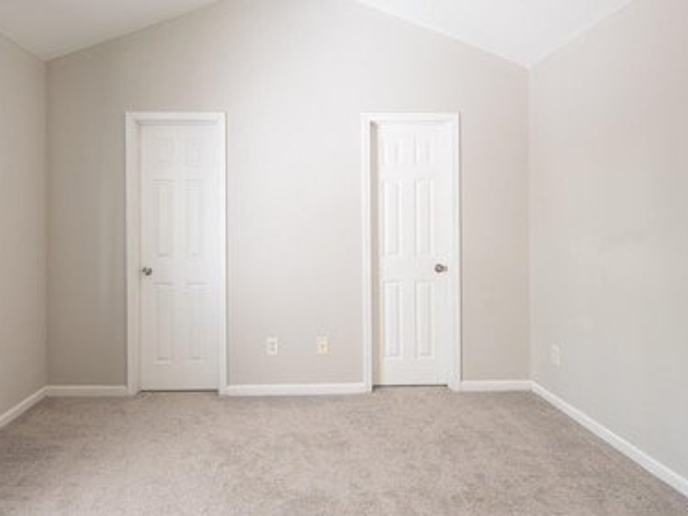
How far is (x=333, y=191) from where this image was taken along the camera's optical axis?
3006 mm

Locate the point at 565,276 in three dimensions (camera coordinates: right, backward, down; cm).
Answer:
(136, -289, 9)

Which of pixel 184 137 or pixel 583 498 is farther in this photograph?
pixel 184 137

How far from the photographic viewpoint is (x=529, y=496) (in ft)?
6.82

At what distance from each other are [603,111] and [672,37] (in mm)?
490

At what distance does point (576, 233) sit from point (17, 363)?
3.54 meters

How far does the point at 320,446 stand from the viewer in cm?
241

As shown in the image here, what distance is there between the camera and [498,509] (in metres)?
1.97

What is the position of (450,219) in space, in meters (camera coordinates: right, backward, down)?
(0.73, -3.16, -0.30)

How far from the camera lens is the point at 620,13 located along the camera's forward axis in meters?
2.27

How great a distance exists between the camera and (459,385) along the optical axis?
3.22 metres

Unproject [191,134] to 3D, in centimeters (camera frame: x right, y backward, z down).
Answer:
(-112, -291, -90)

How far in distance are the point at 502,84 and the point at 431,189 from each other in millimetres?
887

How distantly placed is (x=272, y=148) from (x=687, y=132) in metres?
2.21

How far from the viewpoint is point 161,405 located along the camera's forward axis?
9.27 ft

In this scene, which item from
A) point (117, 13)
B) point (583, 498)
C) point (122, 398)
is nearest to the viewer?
point (583, 498)

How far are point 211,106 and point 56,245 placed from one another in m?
1.46

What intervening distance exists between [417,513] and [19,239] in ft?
8.79

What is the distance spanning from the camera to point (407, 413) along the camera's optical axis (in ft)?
9.37

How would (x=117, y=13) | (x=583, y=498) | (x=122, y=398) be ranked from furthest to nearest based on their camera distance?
1. (x=122, y=398)
2. (x=117, y=13)
3. (x=583, y=498)

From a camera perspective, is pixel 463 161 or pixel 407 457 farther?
pixel 463 161

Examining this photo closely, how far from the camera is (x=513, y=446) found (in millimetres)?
2494

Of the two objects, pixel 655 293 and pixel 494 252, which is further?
pixel 494 252
